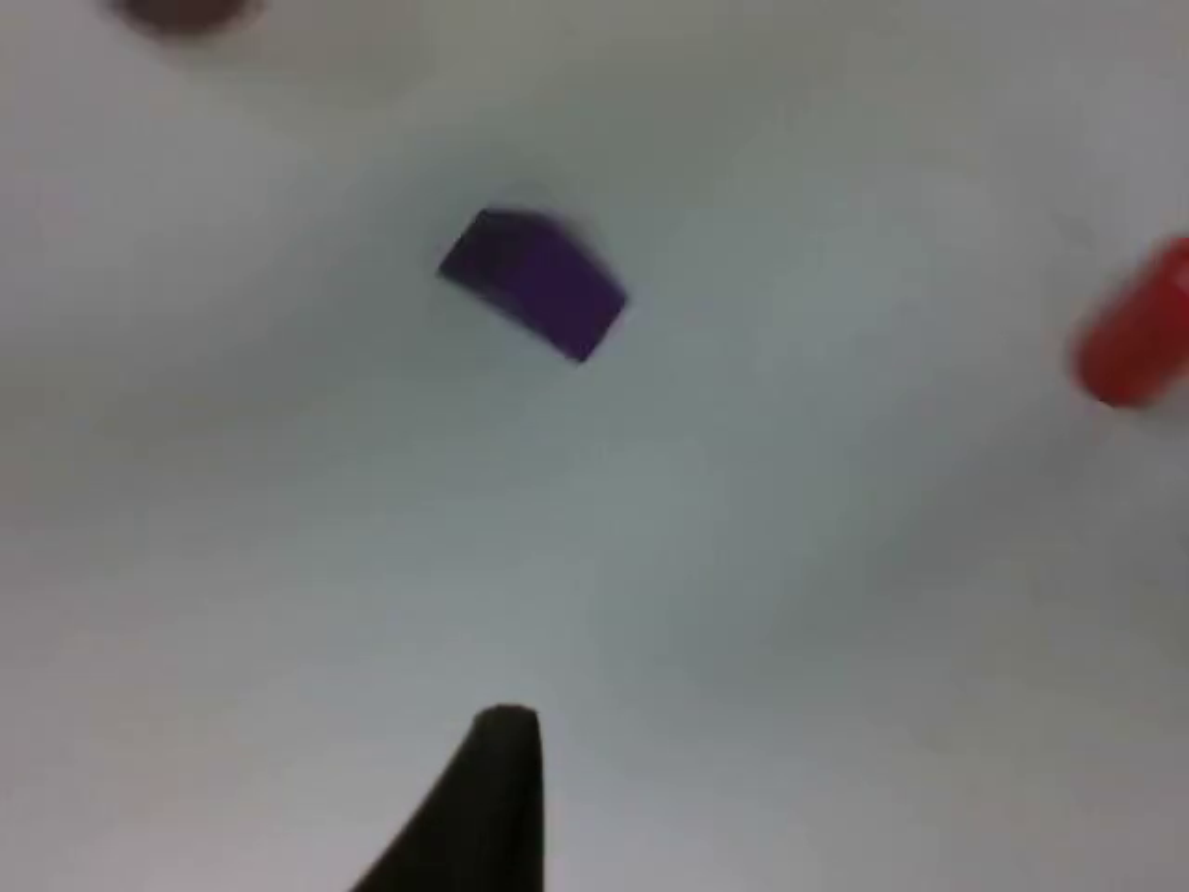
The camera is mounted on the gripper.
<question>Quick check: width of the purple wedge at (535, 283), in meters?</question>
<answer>0.033 meters</answer>
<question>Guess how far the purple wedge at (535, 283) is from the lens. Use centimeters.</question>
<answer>34.7 centimeters</answer>
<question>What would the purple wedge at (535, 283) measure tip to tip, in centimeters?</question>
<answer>5.8 centimeters</answer>
